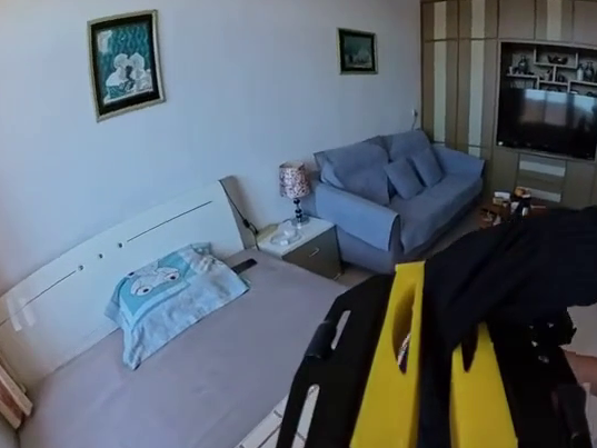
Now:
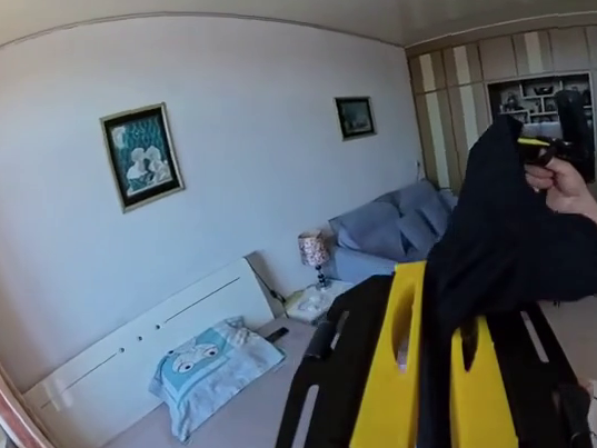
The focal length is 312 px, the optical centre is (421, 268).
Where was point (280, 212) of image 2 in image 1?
[263, 139]
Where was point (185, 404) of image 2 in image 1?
[139, 329]
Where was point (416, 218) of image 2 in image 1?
[405, 166]
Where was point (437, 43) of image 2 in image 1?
out of view
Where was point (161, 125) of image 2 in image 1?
[150, 32]
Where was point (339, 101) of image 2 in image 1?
[342, 33]
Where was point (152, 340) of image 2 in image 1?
[113, 259]
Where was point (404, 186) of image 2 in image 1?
[397, 132]
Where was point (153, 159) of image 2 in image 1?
[136, 67]
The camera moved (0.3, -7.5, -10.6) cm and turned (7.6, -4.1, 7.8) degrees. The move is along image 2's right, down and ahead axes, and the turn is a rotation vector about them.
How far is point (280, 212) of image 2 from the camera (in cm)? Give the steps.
In image 1: (263, 139)
Lens distortion: too large to triangulate
Depth by eye ~ 229.6 cm
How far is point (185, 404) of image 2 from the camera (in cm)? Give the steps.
In image 1: (139, 329)
Lens distortion: too large to triangulate
Depth by eye ~ 128.7 cm
